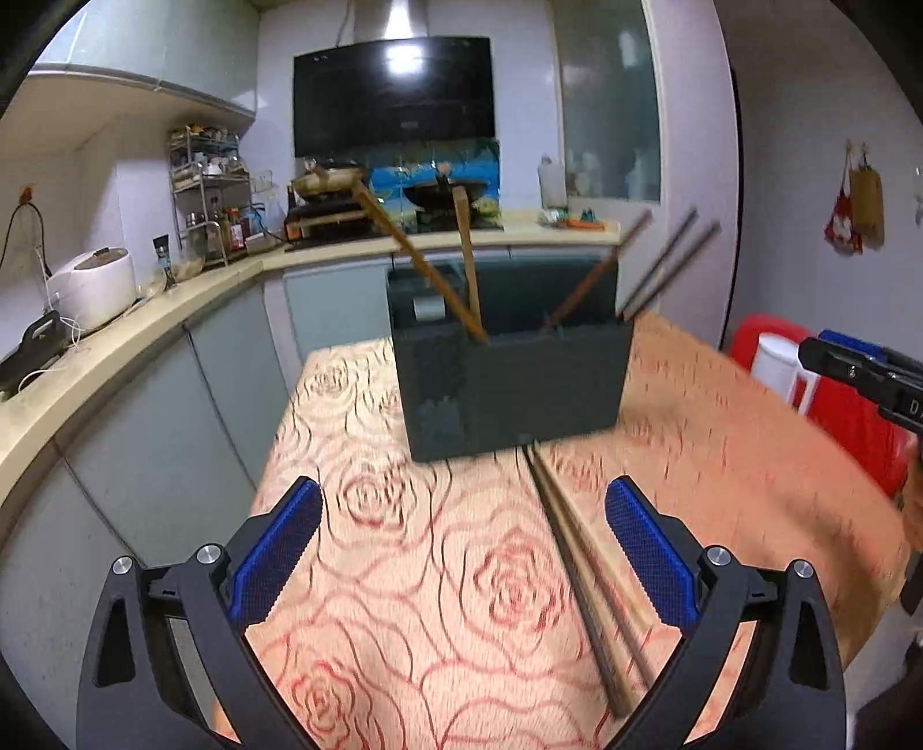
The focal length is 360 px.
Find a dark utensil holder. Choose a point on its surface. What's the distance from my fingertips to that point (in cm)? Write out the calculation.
Where the fingertips would meet: pixel (459, 476), depth ≈ 13.1 cm
Dark utensil holder: pixel (524, 386), depth ≈ 29.1 cm
Forward = object depth − fingertip depth = 29.1 − 13.1 = 16.0 cm
Right of the fingertips ≈ 5.3 cm
Down from the fingertips ≈ -3.2 cm
Straight-line distance = √(forward² + right² + down²) = √(16.0² + 5.3² + (-3.2)²) = 17.2 cm
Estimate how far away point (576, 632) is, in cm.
17.0
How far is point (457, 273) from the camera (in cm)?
26.2
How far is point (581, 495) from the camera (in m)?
0.269
